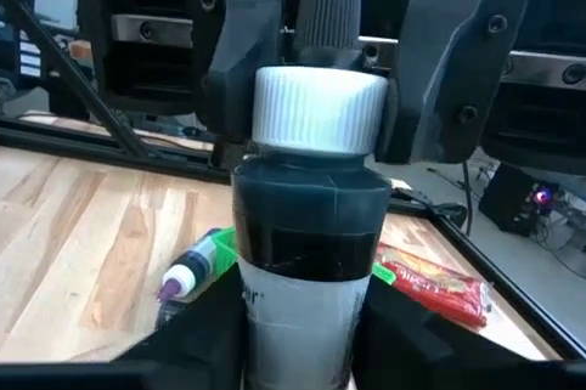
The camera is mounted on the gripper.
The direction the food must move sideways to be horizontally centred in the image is left.
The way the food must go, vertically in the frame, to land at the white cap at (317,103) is up.
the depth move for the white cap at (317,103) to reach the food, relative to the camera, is farther
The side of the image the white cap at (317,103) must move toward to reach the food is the right.
